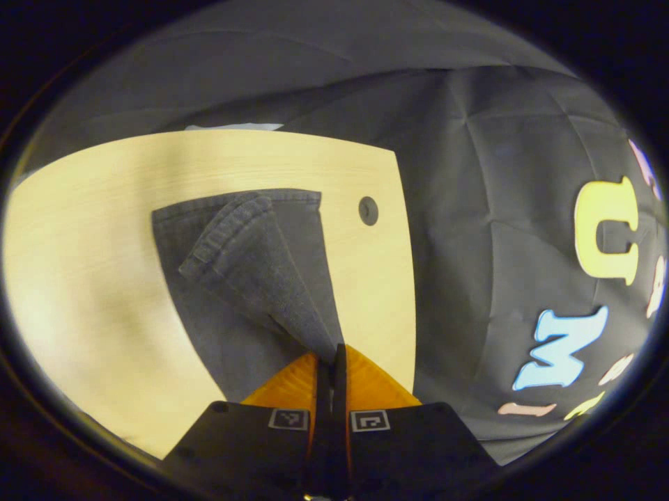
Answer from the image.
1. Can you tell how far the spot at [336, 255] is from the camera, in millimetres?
about 381 millimetres
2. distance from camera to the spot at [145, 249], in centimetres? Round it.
about 18 centimetres
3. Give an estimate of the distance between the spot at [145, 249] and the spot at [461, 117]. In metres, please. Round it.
about 0.90 metres
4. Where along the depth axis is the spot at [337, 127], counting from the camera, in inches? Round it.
about 35 inches
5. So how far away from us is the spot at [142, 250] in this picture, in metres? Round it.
about 0.18 metres
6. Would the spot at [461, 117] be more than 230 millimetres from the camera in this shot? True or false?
true
